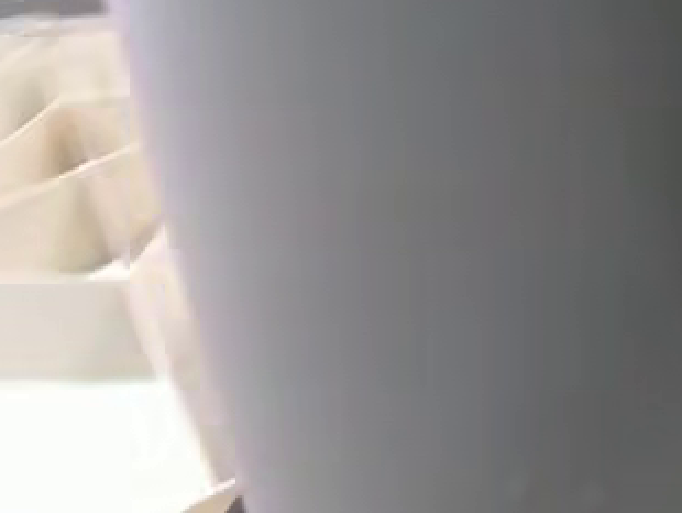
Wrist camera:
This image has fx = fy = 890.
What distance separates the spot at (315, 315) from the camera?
1.8 in

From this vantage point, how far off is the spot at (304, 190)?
1.7 in

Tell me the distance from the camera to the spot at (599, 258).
1.6 in

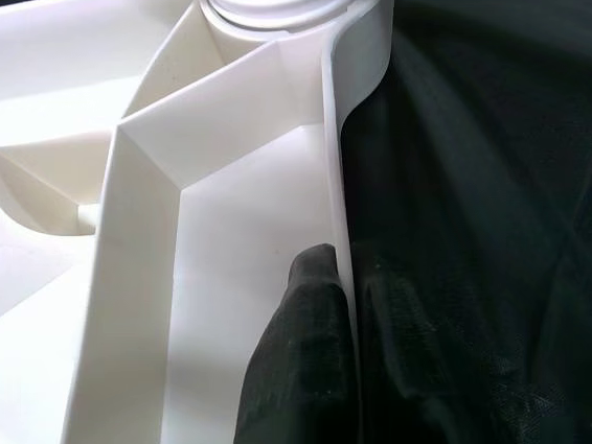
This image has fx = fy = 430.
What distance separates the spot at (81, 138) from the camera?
6.1 in

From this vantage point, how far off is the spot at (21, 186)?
5.8 in

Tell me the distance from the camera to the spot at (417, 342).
2.4 in

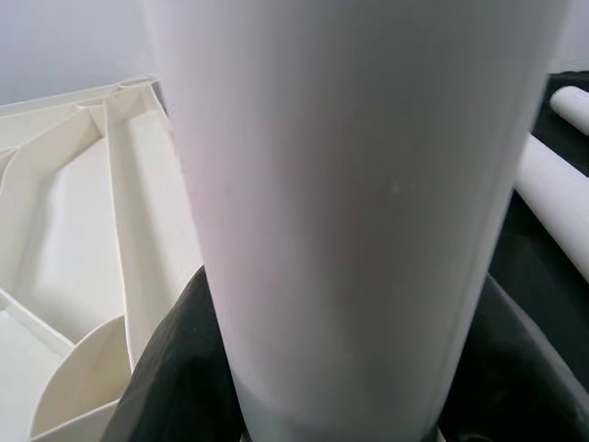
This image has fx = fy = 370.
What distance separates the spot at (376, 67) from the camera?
1.5 in

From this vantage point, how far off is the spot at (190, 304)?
2.6 in

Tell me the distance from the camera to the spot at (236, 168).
1.7 in

